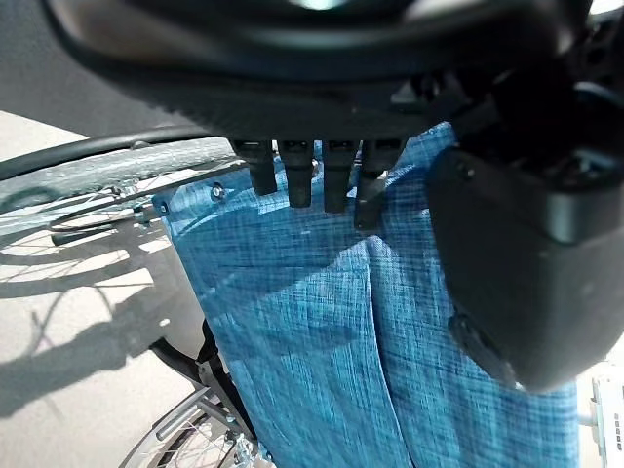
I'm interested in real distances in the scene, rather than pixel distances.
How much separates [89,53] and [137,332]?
2.900 feet

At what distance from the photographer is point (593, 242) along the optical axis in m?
0.054

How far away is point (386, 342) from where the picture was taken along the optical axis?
0.192m

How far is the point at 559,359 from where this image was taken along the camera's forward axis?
0.232ft

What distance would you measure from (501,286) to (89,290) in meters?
0.878

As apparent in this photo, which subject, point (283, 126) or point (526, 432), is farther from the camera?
point (526, 432)

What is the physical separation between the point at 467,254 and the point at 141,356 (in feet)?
2.983

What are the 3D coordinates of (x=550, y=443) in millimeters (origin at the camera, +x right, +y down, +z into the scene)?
(115, 101, 150)

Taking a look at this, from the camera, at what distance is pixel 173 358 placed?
0.794 m

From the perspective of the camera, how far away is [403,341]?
7.25 inches

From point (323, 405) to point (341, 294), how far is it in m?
0.111

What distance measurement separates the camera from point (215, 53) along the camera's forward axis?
0.156ft

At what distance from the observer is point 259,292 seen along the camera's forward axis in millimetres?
240

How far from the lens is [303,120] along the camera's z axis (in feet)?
0.221

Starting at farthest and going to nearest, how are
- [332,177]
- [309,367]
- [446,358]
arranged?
[309,367], [446,358], [332,177]

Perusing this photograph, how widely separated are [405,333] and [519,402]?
0.064m

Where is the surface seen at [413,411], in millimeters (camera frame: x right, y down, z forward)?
(59, 111, 197)

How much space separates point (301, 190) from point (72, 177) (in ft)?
0.572

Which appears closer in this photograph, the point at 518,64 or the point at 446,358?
the point at 518,64

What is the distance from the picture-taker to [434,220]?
0.269 feet

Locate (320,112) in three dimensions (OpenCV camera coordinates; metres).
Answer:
(-0.001, -0.029, 0.064)

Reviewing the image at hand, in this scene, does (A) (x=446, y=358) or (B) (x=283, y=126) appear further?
(A) (x=446, y=358)

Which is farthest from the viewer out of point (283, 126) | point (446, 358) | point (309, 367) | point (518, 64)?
point (309, 367)
